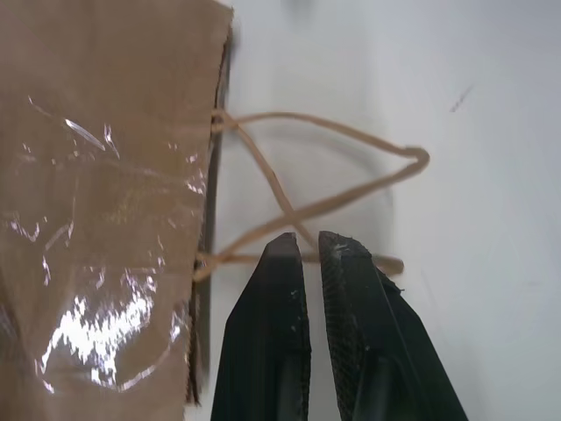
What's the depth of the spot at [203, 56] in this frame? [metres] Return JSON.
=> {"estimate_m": 0.145}
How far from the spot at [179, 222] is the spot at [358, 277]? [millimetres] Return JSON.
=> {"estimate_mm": 76}
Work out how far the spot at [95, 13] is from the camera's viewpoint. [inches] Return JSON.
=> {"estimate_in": 5.7}
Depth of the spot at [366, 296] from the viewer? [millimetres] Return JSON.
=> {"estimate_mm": 68}
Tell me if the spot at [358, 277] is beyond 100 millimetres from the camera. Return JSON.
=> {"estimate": false}
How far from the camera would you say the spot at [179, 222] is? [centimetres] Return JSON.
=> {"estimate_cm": 12.6}
